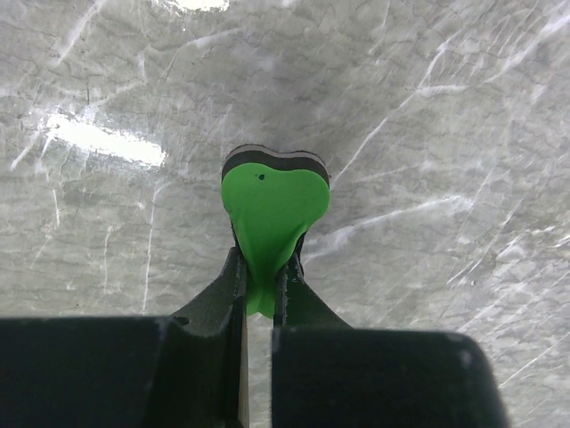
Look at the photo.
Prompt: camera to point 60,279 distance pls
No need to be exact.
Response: The camera is separated from point 60,279 by 20 cm.

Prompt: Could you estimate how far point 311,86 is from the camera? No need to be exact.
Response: From the viewpoint of this photo, point 311,86 is 17 cm away.

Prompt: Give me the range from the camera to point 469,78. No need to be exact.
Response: In camera coordinates, point 469,78 has a depth of 19 cm.

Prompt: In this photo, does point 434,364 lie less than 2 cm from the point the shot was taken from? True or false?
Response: false

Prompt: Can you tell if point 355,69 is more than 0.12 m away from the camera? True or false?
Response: true

